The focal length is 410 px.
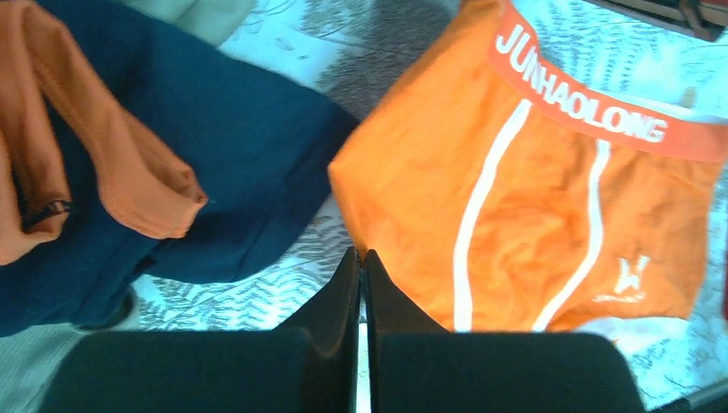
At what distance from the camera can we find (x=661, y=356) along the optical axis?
1.188ft

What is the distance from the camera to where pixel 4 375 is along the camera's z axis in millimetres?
163

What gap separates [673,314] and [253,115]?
38.1 cm

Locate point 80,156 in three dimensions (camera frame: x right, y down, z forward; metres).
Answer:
(-0.095, -0.017, 0.136)

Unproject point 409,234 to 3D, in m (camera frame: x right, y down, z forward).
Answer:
(0.025, 0.015, 0.222)

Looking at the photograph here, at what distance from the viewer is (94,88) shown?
0.428ft

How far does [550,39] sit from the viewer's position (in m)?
0.267

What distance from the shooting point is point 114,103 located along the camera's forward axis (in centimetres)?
13.2

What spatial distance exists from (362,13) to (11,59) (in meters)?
0.154

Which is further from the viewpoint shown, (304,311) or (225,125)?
(225,125)

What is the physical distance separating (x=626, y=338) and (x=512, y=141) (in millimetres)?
214

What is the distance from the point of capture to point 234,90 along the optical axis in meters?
0.165

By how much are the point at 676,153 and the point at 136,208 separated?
367 mm

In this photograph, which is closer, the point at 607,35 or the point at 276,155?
the point at 276,155

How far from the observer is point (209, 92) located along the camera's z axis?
159mm

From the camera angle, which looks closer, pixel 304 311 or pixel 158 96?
pixel 304 311

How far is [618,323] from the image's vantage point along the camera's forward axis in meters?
0.325
